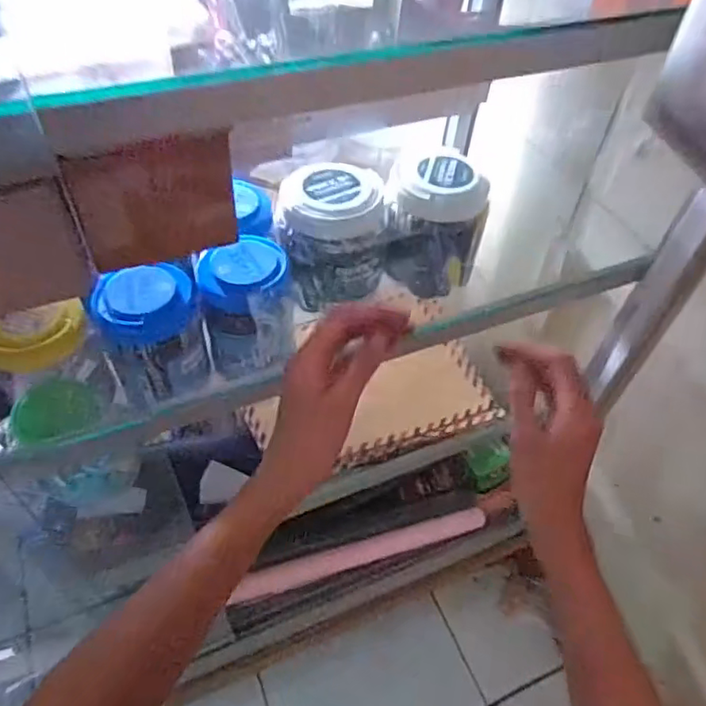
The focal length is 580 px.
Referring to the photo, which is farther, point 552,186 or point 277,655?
point 277,655

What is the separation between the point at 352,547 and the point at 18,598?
1.375 feet

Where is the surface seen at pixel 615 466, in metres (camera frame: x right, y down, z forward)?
(0.344, 0.150, 0.763)

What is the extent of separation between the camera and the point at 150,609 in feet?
1.071

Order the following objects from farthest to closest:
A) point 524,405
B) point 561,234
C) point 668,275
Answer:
point 561,234 > point 668,275 > point 524,405

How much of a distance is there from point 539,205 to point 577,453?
0.464 metres

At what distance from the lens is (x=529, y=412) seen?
372 millimetres

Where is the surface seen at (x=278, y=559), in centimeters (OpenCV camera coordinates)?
(-9.7, 27.1, 76.2)

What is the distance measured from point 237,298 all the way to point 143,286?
9.0cm

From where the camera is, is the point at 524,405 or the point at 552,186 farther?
the point at 552,186

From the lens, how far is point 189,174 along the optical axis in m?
0.450

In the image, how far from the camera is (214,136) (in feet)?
1.426

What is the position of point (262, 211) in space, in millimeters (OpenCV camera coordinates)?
(-102, -160, 658)

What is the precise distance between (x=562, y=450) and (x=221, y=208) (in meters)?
0.322

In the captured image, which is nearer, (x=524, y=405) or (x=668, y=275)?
(x=524, y=405)

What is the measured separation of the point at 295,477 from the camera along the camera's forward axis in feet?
1.145

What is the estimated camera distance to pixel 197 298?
58.9 cm

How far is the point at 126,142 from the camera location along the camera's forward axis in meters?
0.408

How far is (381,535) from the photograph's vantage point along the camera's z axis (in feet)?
2.706

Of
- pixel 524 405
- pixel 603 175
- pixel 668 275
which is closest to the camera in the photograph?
pixel 524 405

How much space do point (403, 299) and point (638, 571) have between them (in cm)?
51.1

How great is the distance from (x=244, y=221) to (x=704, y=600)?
70.7 centimetres

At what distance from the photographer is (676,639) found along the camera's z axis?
76.0 cm
